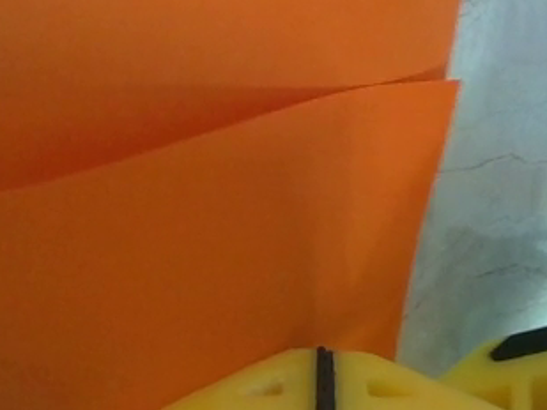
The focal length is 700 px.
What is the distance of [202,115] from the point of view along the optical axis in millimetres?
73

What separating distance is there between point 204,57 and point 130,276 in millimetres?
24

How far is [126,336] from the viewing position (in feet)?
0.244

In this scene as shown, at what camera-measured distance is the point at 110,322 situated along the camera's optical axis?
7.2 cm

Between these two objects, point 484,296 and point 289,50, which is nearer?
point 289,50

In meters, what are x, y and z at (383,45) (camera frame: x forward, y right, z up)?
(0.091, 0.015, 0.021)

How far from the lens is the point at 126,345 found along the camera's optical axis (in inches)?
2.94

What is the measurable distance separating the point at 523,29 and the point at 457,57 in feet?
0.066

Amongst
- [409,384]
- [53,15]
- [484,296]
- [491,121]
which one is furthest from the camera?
[484,296]

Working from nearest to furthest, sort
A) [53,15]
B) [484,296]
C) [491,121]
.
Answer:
[53,15] → [491,121] → [484,296]

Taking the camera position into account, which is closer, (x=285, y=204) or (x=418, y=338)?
(x=285, y=204)

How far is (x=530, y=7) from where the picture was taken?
0.378 ft

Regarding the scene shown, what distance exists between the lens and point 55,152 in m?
0.064

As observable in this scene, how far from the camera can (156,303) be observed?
0.075 meters

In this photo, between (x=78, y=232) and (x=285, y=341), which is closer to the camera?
(x=78, y=232)

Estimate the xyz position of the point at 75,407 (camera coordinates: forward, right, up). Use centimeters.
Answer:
(7.3, -2.0, -2.0)

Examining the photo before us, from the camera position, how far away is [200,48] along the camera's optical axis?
7.1 cm

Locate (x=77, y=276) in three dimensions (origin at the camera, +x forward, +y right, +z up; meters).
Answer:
(0.068, -0.018, -0.007)

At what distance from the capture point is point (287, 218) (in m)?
0.083
